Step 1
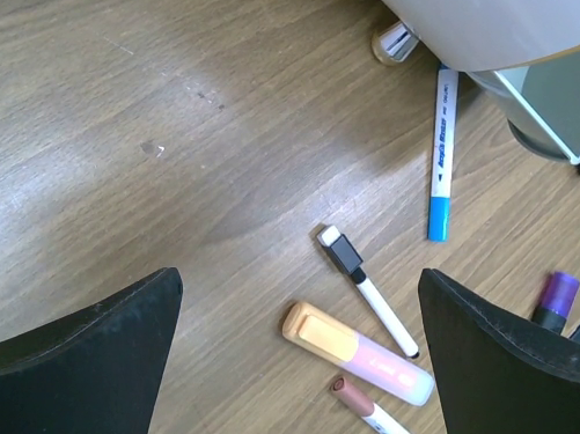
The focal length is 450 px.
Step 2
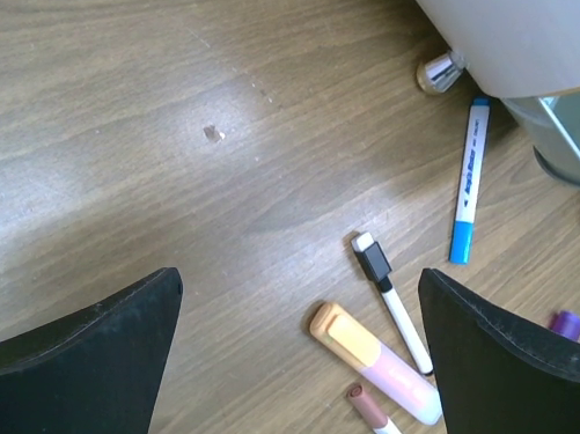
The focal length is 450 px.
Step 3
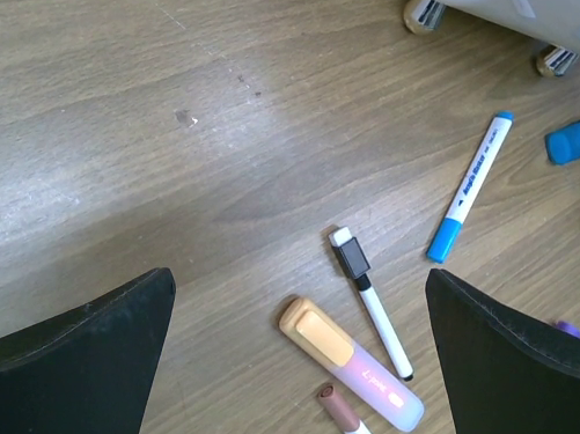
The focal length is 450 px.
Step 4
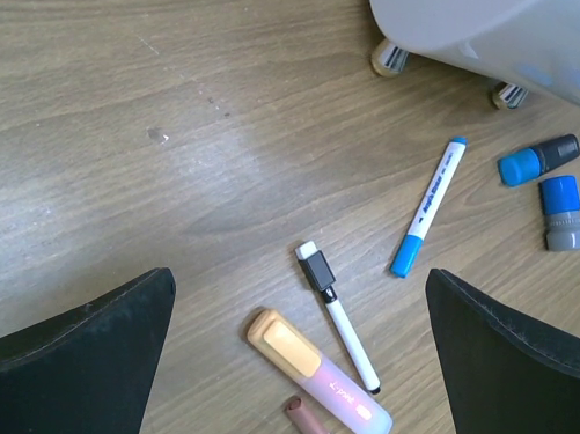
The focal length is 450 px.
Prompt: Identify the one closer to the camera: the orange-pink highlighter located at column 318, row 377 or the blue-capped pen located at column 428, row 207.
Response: The orange-pink highlighter, it seems.

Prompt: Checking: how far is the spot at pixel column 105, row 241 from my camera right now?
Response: 243 mm from the camera.

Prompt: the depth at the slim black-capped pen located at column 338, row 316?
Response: It's about 287 mm away.

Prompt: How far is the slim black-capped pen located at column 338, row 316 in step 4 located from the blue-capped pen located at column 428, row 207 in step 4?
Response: Around 107 mm, point to point.

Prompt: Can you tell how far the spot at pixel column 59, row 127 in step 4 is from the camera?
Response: About 239 mm.

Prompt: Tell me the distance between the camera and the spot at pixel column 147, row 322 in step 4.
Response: I'd estimate 130 mm.

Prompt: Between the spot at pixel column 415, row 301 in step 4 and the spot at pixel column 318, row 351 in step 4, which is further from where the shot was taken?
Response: The spot at pixel column 415, row 301 in step 4.

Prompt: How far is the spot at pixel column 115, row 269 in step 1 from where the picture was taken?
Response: Depth: 234 mm.

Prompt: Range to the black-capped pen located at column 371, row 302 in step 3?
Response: Roughly 277 mm from the viewpoint.

